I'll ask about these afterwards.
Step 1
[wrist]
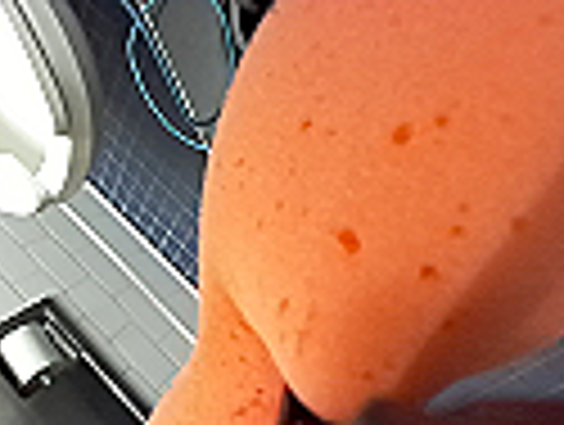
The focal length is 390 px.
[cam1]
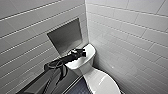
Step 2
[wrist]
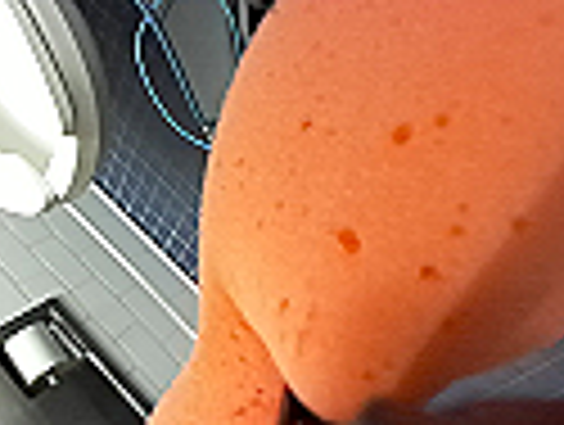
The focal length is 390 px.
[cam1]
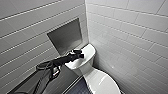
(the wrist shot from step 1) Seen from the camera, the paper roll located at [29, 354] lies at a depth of 0.76 m.
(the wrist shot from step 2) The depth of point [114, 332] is 0.89 m.
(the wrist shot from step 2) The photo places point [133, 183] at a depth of 1.00 m.
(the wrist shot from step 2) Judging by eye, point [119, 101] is 0.91 m from the camera.
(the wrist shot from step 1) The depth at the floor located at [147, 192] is 0.98 m.
